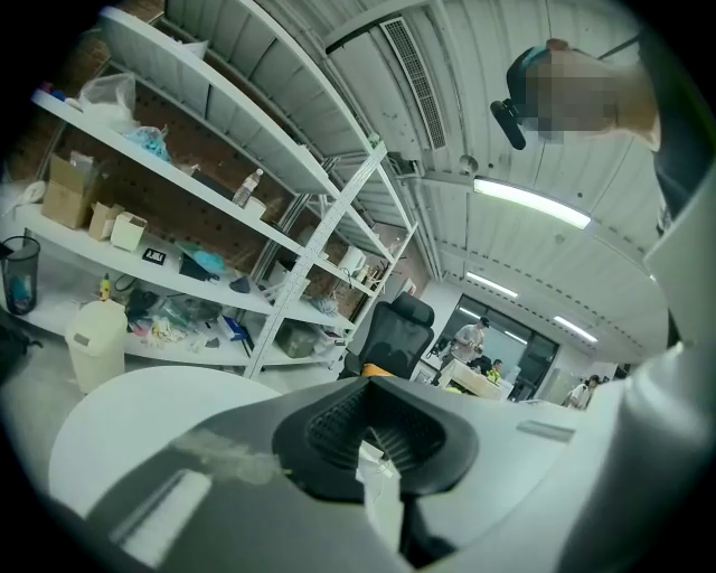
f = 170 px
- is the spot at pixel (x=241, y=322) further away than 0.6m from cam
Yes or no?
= Yes.
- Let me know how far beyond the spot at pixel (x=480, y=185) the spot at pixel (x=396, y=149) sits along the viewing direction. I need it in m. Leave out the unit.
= 0.23
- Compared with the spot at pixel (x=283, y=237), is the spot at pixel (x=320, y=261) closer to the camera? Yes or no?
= No.
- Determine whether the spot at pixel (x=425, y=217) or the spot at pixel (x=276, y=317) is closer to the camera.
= spot at pixel (x=276, y=317)
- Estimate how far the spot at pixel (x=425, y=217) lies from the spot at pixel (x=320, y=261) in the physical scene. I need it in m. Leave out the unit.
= 2.04
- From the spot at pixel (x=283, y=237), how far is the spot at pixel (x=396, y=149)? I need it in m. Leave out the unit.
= 1.67
